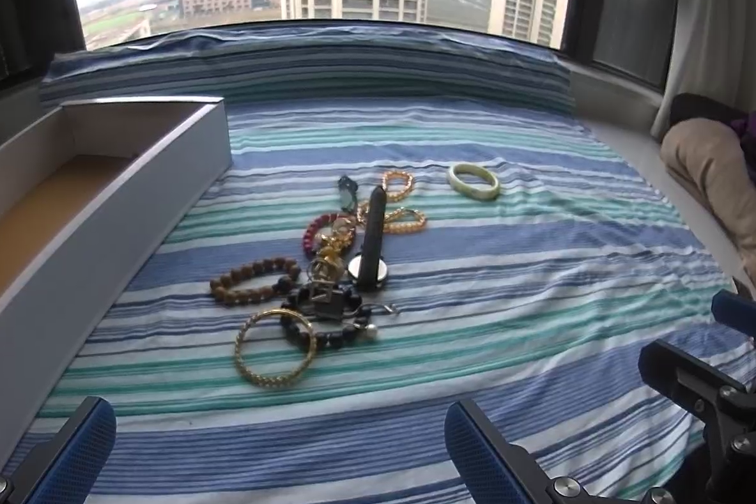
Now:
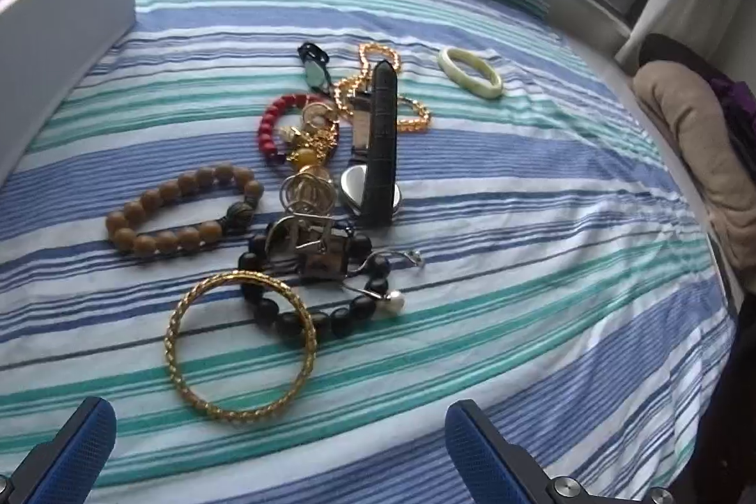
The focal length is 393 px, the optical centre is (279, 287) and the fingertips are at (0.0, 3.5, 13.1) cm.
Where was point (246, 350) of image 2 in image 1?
[280, 351]
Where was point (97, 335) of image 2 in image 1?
[198, 338]
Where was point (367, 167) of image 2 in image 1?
[361, 255]
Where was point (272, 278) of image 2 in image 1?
[297, 314]
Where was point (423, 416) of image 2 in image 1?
[383, 396]
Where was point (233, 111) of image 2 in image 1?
[291, 225]
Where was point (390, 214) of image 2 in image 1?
[376, 283]
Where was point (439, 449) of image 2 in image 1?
[393, 420]
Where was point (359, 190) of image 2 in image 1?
[357, 270]
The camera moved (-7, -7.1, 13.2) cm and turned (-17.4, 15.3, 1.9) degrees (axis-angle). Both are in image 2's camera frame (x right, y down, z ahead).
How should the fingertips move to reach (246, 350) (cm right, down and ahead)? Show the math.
In image 1: (280, 351)
Lens distortion: small
Without the rotation = (280, 351) rotated by (17.4, -15.3, -1.9) degrees = (172, 232)
Parallax in y = 232 − 350 = -118 px
Pixels from centre = 232 − 287 = -55 px
Depth = (focal length × move down − pixels from centre × move ahead) / parallax = (393 × (-7.1) − (-55) × 13.2) / (-118) = (-2790.3 − (-726)) / (-118) = -2064.3 / (-118) = 17.5 cm
Right of the camera = (x − centre x) × depth / focal length = (246 − 279) × 17.5 / 393 = -1.5 cm
Down from the camera = (y − centre y) × depth / focal length = (350 − 287) × 17.5 / 393 = 2.8 cm
Offset = (right, down, depth) − fingertips = (-1.5, 2.8, 17.5) − (0.0, 3.5, 13.1) = (-1.5, -0.7, 4.4) cm
Would closing now pinch that exact spot? no
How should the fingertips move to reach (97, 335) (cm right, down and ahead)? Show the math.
In image 1: (198, 338)
Lens distortion: large, but it mostly cancels out here
Without the rotation = (198, 338) rotated by (17.4, -15.3, -1.9) degrees = (77, 221)
Parallax in y = 221 − 335 = -114 px
Pixels from centre = 221 − 287 = -66 px
Depth = (focal length × move down − pixels from centre × move ahead) / parallax = (393 × (-7.1) − (-66) × 13.2) / (-114) = (-2790.3 − (-871.2)) / (-114) = -1919.1 / (-114) = 16.8 cm
Right of the camera ≈ -8.5 cm
Down from the camera ≈ 2.3 cm
Offset = (right, down, depth) − fingertips = (-8.5, 2.3, 16.8) − (0.0, 3.5, 13.1) = (-8.5, -1.2, 3.7) cm
Would closing now pinch that exact spot? no
